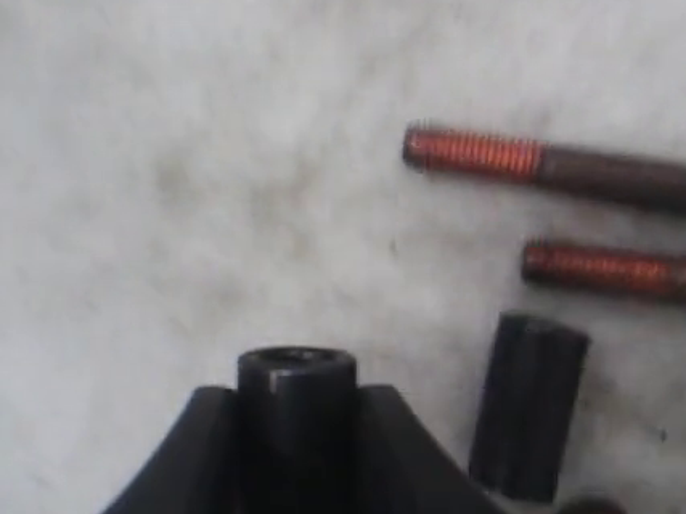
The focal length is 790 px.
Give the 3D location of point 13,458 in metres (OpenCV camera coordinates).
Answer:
(-0.080, 0.049, 0.191)

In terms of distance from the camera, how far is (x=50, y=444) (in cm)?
18.9

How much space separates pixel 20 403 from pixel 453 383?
0.340 ft

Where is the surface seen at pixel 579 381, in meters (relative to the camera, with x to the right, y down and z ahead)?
(0.047, 0.025, 0.162)

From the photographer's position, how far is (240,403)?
11.0cm

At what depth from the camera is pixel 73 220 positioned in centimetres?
18.2

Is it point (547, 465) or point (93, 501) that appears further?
point (93, 501)

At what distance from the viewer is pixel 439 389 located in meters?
0.176

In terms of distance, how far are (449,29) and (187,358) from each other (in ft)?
0.308

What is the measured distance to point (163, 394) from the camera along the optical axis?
0.604ft

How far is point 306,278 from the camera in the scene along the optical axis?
0.177 metres

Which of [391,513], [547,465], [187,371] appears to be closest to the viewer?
[391,513]

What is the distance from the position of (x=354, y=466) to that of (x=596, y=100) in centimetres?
9.5

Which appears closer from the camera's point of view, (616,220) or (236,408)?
(236,408)

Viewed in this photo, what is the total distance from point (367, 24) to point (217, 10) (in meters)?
0.033

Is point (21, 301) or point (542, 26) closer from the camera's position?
point (542, 26)

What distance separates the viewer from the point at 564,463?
6.85 inches

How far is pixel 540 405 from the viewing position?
160 millimetres

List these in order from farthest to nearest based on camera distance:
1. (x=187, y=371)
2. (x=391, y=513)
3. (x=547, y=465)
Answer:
(x=187, y=371) → (x=547, y=465) → (x=391, y=513)

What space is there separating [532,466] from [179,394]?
79 millimetres

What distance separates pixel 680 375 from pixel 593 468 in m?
0.027

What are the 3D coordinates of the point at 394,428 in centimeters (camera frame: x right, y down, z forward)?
(0.6, 2.2, 10.2)

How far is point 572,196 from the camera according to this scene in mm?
167
